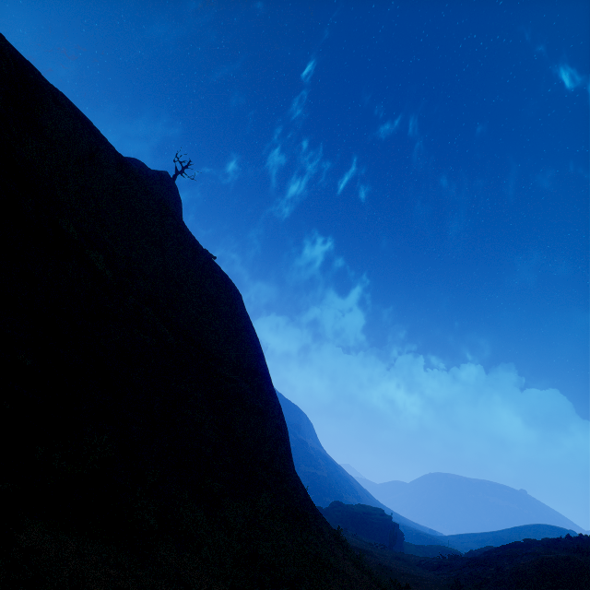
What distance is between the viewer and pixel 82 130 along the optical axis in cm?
977

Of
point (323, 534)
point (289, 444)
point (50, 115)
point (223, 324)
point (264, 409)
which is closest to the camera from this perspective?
point (50, 115)

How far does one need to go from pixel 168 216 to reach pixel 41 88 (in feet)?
24.9

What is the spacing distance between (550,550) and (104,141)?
3371cm

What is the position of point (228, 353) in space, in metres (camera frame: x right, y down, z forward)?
(-3.52, 3.08, 15.52)

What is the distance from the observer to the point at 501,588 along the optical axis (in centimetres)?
1533

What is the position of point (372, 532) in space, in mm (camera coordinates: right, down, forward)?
(13962, 42548, 52875)

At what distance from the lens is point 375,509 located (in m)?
58.8

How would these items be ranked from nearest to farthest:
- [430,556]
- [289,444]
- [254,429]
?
[254,429]
[289,444]
[430,556]

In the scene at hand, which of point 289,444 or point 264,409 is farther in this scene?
point 289,444

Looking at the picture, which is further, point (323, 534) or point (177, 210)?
point (177, 210)

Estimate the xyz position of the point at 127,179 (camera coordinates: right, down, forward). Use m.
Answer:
(-7.23, -5.00, 12.74)

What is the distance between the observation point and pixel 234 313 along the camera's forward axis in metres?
17.8

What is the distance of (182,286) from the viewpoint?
1573 cm

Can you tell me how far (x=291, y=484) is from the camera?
1225cm

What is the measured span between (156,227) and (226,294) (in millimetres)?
5562

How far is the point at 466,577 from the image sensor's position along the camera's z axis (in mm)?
17812

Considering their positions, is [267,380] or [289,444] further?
[267,380]

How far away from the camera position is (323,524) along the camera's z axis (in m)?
11.5

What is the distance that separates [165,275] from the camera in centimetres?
1459

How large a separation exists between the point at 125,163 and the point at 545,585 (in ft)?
83.6

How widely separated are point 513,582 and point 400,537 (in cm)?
5487

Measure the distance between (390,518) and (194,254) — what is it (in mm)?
66034
